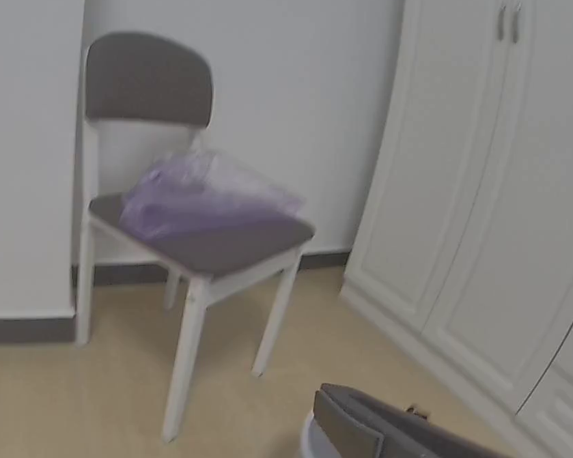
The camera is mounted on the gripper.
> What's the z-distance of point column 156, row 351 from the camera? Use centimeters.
Around 90.8 centimeters.
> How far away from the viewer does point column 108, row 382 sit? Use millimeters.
Around 742 millimeters.
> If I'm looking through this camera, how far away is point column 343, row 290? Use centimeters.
Around 152.7 centimeters.
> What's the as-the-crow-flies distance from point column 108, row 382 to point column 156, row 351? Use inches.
Around 7.2 inches.
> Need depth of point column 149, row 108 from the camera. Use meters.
Around 0.740 meters.
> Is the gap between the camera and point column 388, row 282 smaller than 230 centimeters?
Yes.
